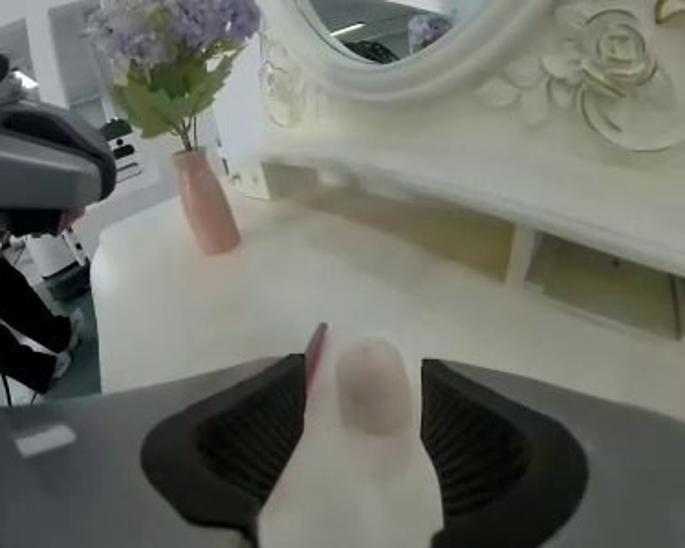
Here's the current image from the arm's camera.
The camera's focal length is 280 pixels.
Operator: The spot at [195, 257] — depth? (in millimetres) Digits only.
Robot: 348
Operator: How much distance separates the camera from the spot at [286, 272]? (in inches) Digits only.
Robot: 11.4
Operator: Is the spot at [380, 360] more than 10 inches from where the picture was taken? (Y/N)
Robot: N.
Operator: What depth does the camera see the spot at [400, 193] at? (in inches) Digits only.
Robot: 14.6
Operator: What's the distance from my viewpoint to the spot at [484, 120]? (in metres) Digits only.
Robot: 0.230
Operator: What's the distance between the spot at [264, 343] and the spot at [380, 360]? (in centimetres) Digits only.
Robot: 9.2
